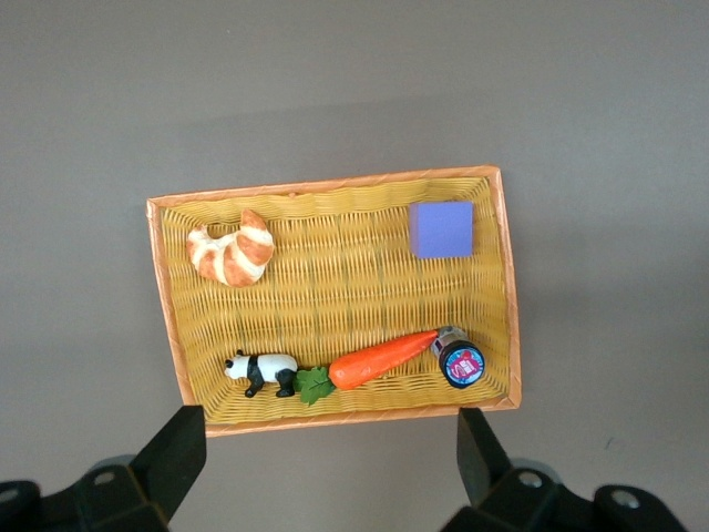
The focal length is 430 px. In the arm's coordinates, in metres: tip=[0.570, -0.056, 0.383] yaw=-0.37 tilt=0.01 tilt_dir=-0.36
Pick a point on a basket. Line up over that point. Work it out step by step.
Basket: at (343, 287)
Going straight down, the gripper lands at: (347, 293)
Offset right in the picture ≈ -0.003 m
Offset up in the picture ≈ 0.007 m
Picture right, in the arm's axes = (cos(yaw), sin(yaw)) = (cos(-0.37), sin(-0.37)) = (0.932, -0.362)
Picture up, in the arm's axes = (-sin(yaw), cos(yaw)) = (0.362, 0.932)
Move = offset right · picture right + offset up · picture up = -0.003 · (0.932, -0.362) + 0.007 · (0.362, 0.932) = (0.000, 0.008) m
Goal = tip + move = (0.570, -0.056) + (0.000, 0.008) = (0.570, -0.048) m
Distance to move = √(0.000² + 0.008²) = 0.008 m
Lined up already (within 0.02 m)? 0.008 < 0.02, so yes
